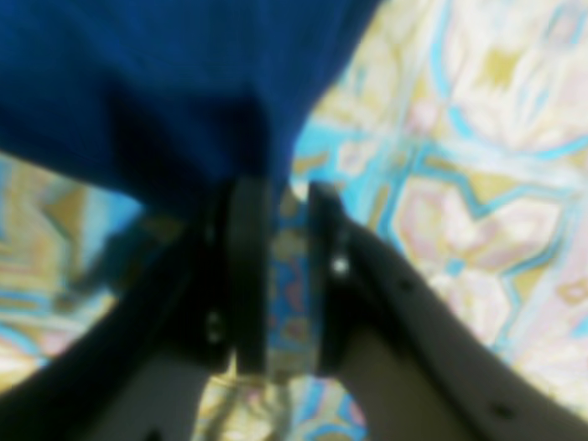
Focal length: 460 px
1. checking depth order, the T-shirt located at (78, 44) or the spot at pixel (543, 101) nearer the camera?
the T-shirt located at (78, 44)
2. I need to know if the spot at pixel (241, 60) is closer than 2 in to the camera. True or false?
false
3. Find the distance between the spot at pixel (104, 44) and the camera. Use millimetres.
roughly 129 mm
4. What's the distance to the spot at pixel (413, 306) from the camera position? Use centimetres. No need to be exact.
roughly 8 cm
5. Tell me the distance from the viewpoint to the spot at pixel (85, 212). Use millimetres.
roughly 150 mm
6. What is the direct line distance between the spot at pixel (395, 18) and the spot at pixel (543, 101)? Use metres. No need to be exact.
roughly 0.06 m
